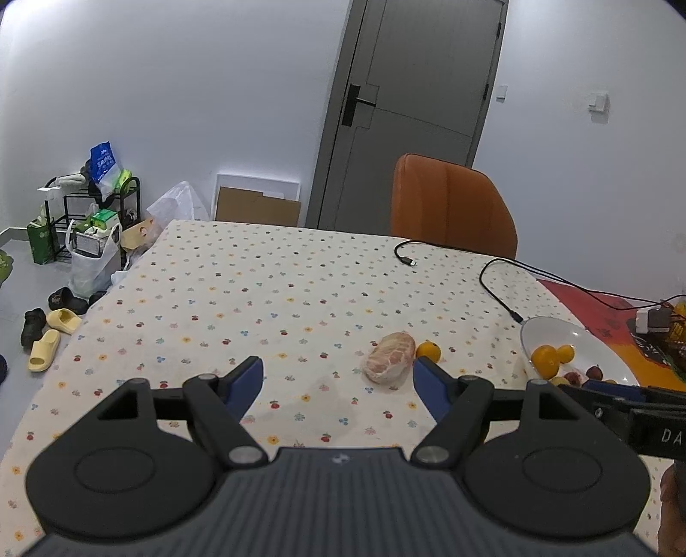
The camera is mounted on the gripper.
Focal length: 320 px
- What's the distance from my viewpoint to the orange chair near (450, 206)?
A: 1.30 m B: 0.76 m C: 2.21 m
- B
- Compute the depth difference, pixel (274, 219) minus pixel (531, 232).
A: 0.10 m B: 0.44 m C: 0.92 m D: 0.21 m
- B
- How far back from the lens is the white plate near (553, 328)?
A: 0.11 m B: 0.19 m C: 0.35 m D: 0.64 m
- C
- Estimate how far from the lens pixel (497, 187) is.
A: 1.45 m B: 2.12 m
- A
- what is distance of pixel (286, 112) to the camera
A: 6.37 m B: 3.88 m C: 1.44 m D: 2.36 m
- C
